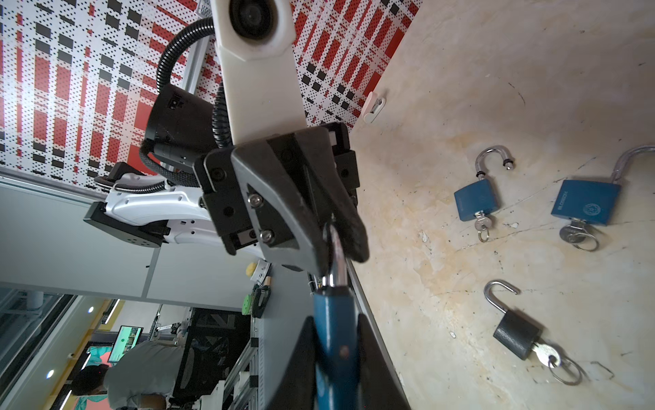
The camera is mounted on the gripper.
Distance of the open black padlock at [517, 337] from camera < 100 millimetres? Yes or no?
no
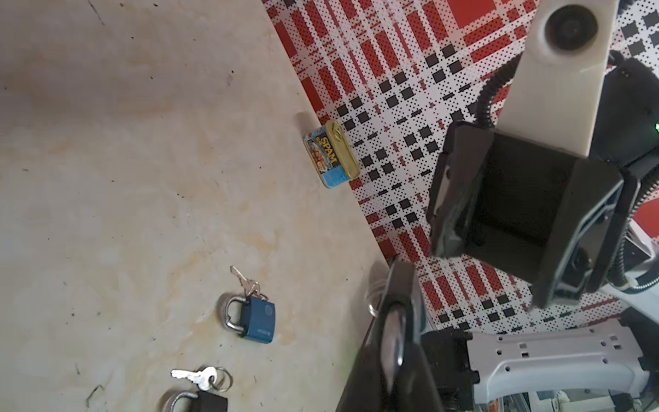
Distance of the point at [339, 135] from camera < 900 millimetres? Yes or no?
yes
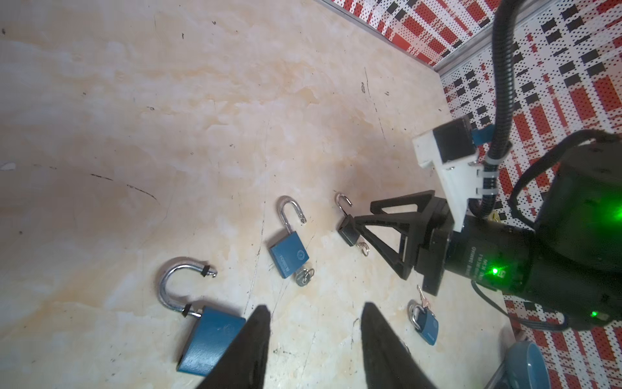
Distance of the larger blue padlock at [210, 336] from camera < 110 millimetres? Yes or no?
no
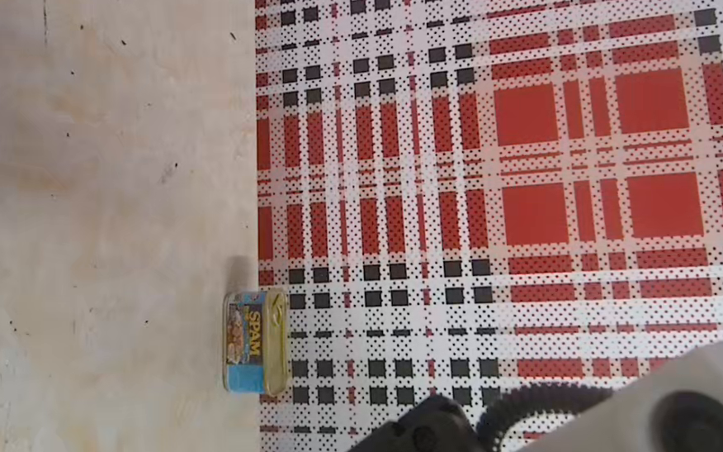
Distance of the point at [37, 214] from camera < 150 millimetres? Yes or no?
no
